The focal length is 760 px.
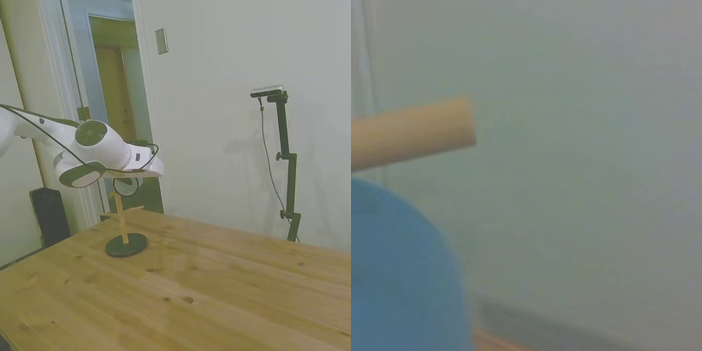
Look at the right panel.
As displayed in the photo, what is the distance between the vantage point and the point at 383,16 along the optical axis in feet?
2.553

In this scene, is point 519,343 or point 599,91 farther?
point 519,343

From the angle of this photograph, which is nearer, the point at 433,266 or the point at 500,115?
the point at 433,266

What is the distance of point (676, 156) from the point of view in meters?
0.709

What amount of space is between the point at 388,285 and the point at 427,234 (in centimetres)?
2.9

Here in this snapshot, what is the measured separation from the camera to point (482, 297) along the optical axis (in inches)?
36.68

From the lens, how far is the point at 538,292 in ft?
2.892

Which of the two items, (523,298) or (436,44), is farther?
(523,298)

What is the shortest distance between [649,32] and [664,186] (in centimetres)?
15.2

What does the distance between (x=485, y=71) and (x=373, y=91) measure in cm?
15.5

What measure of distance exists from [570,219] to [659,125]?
156 millimetres

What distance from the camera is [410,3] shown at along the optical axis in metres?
0.754

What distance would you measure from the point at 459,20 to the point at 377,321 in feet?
2.043

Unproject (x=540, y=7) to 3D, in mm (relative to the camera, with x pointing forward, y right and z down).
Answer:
(692, 13, -153)

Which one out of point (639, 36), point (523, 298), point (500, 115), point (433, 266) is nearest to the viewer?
point (433, 266)

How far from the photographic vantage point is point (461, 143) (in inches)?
5.44

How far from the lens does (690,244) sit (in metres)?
0.752

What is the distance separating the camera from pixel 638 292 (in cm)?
81.3

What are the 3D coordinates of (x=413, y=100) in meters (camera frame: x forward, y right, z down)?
(0.817, -0.123, -0.082)

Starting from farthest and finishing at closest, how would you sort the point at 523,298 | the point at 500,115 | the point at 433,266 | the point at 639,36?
1. the point at 523,298
2. the point at 500,115
3. the point at 639,36
4. the point at 433,266

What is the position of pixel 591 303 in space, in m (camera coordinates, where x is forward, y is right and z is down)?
(0.853, 0.072, 0.142)

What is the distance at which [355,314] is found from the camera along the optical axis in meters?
0.142

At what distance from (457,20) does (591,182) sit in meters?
0.208
